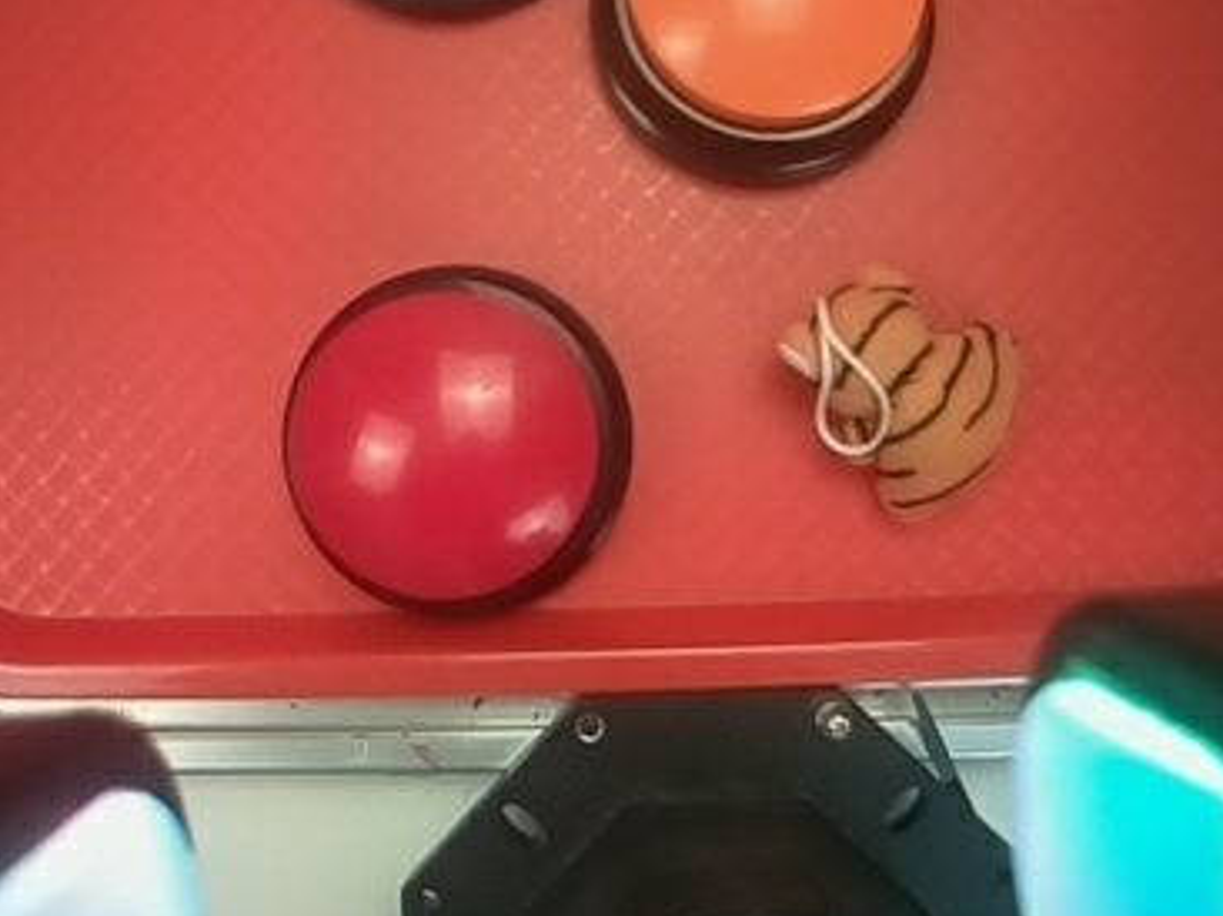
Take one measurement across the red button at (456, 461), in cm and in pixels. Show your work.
True size ≈ 8.2 cm
Opposite edges: (456, 269), (456, 613)
Apparent size = 613 − 269 = 344 px
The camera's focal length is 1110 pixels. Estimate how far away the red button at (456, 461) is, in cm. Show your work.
Depth = focal length × true size / apparent size = 1110 × 8.2 / 344 = 26.5 cm
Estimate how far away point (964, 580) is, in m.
0.278
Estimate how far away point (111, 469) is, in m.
0.280
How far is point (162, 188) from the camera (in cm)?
28.3
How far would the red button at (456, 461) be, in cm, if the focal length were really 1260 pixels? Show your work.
Depth = focal length × true size / apparent size = 1260 × 8.2 / 344 = 30.0 cm
